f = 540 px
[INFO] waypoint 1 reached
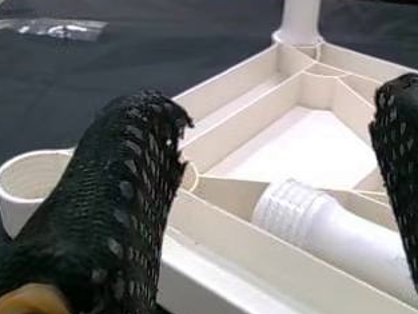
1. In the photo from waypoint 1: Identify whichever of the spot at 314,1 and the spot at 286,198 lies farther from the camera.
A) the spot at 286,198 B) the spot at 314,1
B) the spot at 314,1
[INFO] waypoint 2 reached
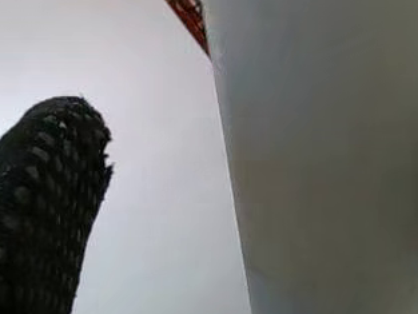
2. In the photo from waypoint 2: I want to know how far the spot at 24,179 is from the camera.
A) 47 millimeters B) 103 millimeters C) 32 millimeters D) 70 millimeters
D) 70 millimeters
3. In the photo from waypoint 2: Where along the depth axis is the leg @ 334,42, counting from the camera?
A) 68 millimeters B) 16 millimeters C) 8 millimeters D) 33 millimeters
A) 68 millimeters
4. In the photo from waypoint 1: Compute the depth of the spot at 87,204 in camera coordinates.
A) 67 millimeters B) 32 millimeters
A) 67 millimeters
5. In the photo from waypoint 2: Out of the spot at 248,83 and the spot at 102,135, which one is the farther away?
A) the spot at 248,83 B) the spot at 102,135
B) the spot at 102,135
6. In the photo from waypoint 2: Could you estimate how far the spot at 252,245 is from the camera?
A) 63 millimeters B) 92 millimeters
B) 92 millimeters
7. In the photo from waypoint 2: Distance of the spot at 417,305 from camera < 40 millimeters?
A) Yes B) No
B) No
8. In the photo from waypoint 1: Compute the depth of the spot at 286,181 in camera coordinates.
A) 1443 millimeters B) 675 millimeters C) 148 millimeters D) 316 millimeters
D) 316 millimeters
